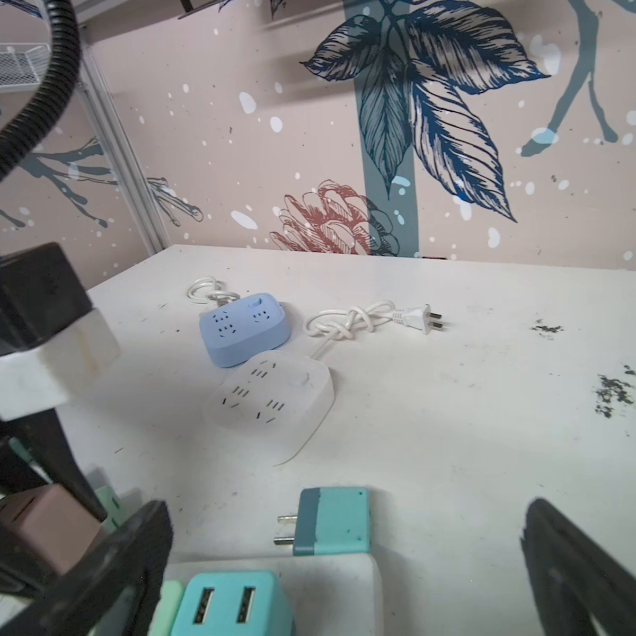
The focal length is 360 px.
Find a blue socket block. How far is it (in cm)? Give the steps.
Location: (244, 327)
Edge pixels: (205, 346), (283, 311)
Apparent size = sqrt((283 - 205)^2 + (346 - 311)^2) = 85 px
True size ≈ 9.4 cm
Distance = focal length * true size / apparent size = 360 * 9.4 / 85 = 39.8 cm
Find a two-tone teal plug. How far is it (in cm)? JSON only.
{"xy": [333, 520], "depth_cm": 21.8}
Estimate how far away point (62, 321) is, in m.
0.12
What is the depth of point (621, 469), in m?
0.24
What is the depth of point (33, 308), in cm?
10.7
